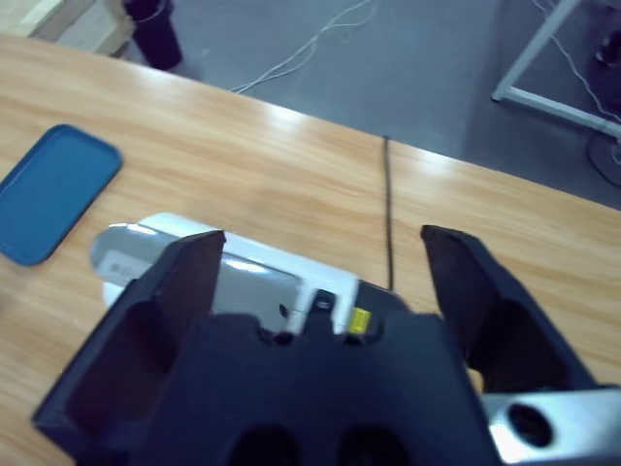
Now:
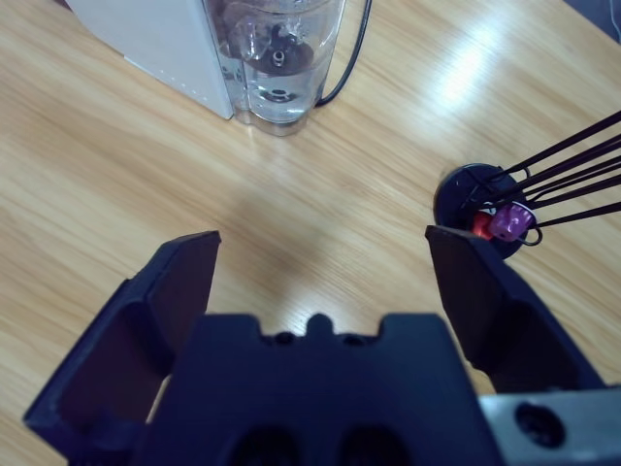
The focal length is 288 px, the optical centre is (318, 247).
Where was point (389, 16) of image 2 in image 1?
[404, 251]
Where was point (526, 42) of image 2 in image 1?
[511, 234]
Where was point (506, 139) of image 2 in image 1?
hidden
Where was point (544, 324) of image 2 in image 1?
on the gripper
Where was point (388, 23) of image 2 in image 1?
[405, 257]
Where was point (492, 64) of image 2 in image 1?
hidden
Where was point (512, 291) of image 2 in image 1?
on the gripper
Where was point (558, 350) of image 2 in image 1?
on the gripper
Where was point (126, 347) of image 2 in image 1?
on the gripper
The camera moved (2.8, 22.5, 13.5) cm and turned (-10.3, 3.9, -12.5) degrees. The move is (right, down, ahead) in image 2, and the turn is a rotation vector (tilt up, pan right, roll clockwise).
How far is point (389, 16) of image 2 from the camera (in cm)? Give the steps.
In image 1: (404, 251)
Lens distortion: small
Corrected for the turn = (404, 251) rotated by (10.3, -3.9, 12.5) degrees = (386, 216)
Parallax in y = 216 − 16 = 200 px
Pixels from centre = 216 − 247 = -31 px
Depth = (focal length × move down − pixels from centre × move ahead) / parallax = (288 × 22.5 − (-31) × 13.5) / 200 = (6480 − (-418.5)) / 200 = 6898.5 / 200 = 34.5 cm
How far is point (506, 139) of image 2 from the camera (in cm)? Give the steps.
In image 1: hidden, so can't triangulate
Depth by eye ≈ 34.2 cm
